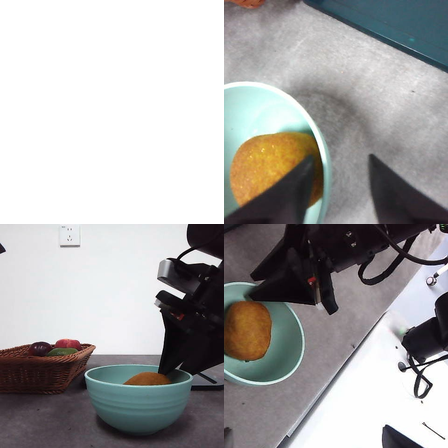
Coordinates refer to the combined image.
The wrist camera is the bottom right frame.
Would the gripper have to move left or right to meet the bowl at <285, 353>?
A. left
B. right
Answer:
A
Would the gripper have to move left or right to meet the yellow-brown fruit at <246, 331>?
A. right
B. left
Answer:
B
In the approach direction, what's the distance between the fingertips and the yellow-brown fruit at <246, 331>?
A. 10 cm
B. 3 cm
C. 5 cm
D. 18 cm
Answer:
D
